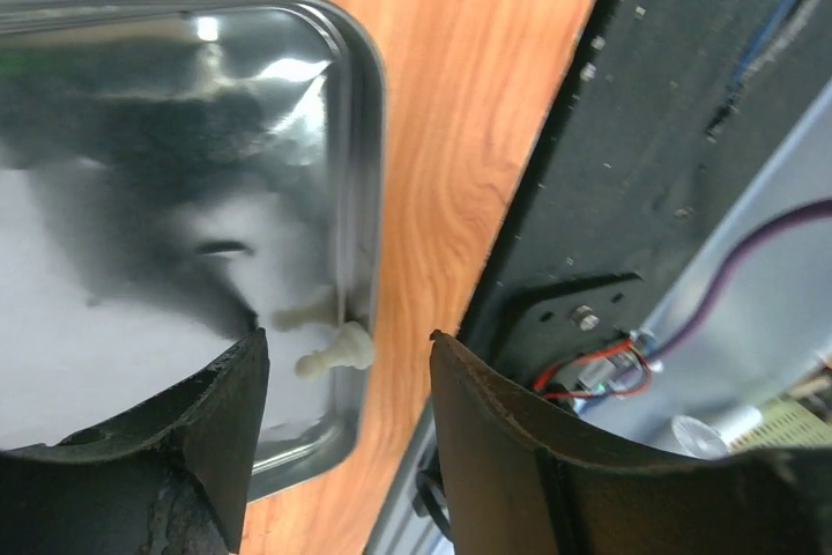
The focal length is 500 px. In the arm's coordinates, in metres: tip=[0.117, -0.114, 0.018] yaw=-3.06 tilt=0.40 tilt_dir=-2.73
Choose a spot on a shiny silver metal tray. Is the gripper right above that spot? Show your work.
Shiny silver metal tray: at (118, 153)
Where the gripper would land: (332, 308)
Offset right in the image ≈ -0.046 m
Offset up in the image ≈ 0.066 m
Image right, in the arm's axes = (cos(yaw), sin(yaw)) = (cos(-3.06), sin(-3.06)) = (-0.997, -0.082)
Image up, in the arm's axes = (-sin(yaw), cos(yaw)) = (0.082, -0.997)
Move = offset right × image right + offset up × image up = -0.046 × (-0.997, -0.082) + 0.066 × (0.082, -0.997) = (0.051, -0.062) m
Goal = tip + move = (0.117, -0.114) + (0.051, -0.062) = (0.168, -0.176) m
Length of the move = √(0.051² + (-0.062)²) = 0.080 m
Lined up (within 0.02 m)? 0.080 ≥ 0.02, so no
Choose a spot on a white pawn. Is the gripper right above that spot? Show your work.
White pawn: at (349, 353)
Where the gripper would land: (332, 308)
Offset right in the image ≈ 0.005 m
Offset up in the image ≈ -0.018 m
Image right, in the arm's axes = (cos(yaw), sin(yaw)) = (cos(-3.06), sin(-3.06)) = (-0.997, -0.082)
Image up, in the arm's axes = (-sin(yaw), cos(yaw)) = (0.082, -0.997)
Move = offset right × image right + offset up × image up = 0.005 × (-0.997, -0.082) + (-0.018) × (0.082, -0.997) = (-0.006, 0.018) m
Goal = tip + move = (0.117, -0.114) + (-0.006, 0.018) = (0.111, -0.096) m
Length of the move = √((-0.006)² + 0.018²) = 0.019 m
Lined up (within 0.02 m)? 0.019 < 0.02, so yes
